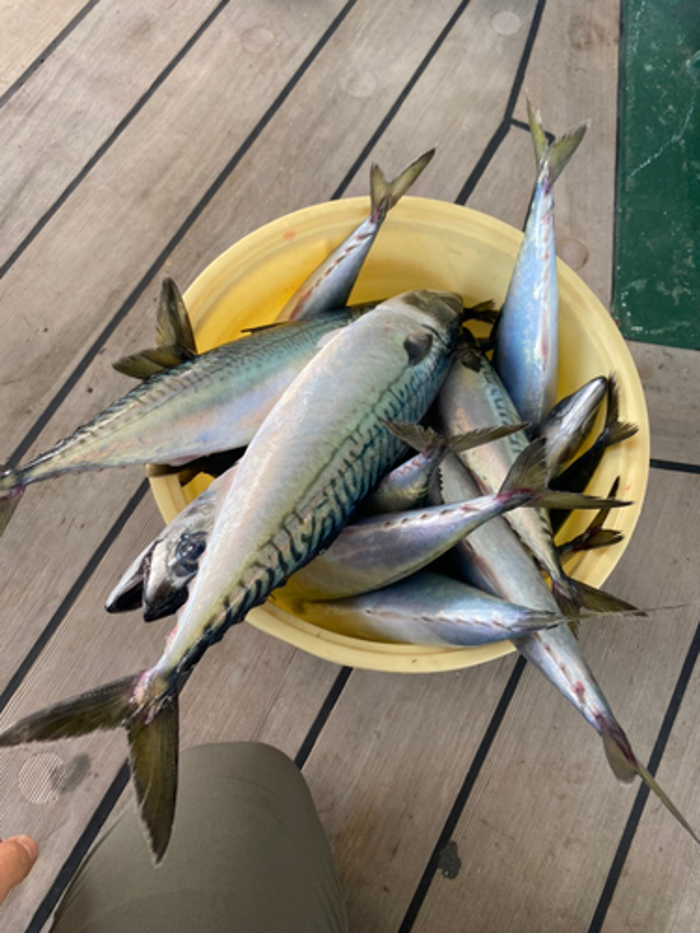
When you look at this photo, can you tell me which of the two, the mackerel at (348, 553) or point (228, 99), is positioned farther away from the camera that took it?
point (228, 99)
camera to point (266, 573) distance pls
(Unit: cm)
49.9 centimetres
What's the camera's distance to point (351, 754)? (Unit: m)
0.674 metres
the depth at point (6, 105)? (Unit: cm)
79.6 centimetres
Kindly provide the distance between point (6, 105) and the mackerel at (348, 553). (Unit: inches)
19.9 inches
